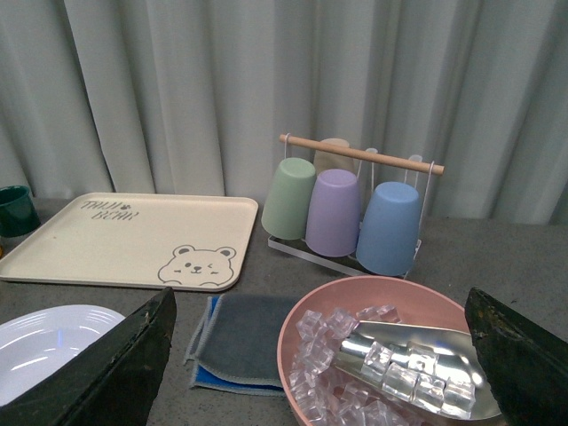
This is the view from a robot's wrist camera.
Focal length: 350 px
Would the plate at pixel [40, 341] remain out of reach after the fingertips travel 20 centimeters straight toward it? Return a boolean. True
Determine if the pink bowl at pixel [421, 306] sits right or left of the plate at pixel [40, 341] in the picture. right
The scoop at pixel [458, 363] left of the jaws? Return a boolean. False
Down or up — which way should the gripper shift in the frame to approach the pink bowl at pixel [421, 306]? down
